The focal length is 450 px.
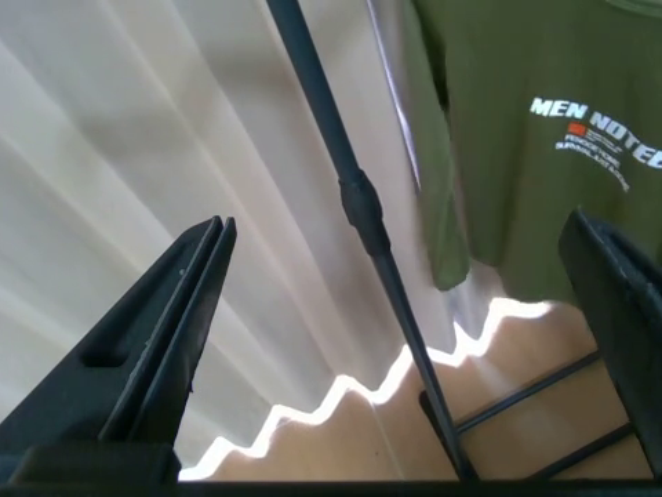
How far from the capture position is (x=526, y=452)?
94.1 centimetres

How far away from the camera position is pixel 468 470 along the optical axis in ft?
3.10

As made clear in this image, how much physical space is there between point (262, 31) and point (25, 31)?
0.757 ft

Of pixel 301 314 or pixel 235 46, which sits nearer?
pixel 235 46

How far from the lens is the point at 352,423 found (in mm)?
1113

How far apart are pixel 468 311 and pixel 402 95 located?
593mm

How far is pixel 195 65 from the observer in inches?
20.27

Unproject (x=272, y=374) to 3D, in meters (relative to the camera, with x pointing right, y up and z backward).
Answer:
(-0.122, -0.267, -0.953)

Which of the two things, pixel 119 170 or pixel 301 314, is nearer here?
pixel 119 170

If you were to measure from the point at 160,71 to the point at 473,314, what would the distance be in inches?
32.64

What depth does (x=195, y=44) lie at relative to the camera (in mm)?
501

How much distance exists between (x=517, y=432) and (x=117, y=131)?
970mm

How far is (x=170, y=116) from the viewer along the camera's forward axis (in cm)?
54.6

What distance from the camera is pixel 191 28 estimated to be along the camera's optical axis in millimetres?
489

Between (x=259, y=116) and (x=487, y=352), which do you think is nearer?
(x=259, y=116)

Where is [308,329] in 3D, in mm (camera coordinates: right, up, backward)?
(-43, -159, -886)

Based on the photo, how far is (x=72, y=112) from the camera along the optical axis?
517mm

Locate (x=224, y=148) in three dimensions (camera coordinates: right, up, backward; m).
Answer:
(-0.138, 0.130, -0.592)

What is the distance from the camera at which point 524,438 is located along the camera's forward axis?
96.0 cm

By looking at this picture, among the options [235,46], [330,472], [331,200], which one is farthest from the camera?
[330,472]

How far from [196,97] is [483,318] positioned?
2.751ft

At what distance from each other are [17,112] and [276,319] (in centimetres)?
49.8

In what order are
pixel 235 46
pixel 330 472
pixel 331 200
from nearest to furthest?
pixel 235 46
pixel 331 200
pixel 330 472
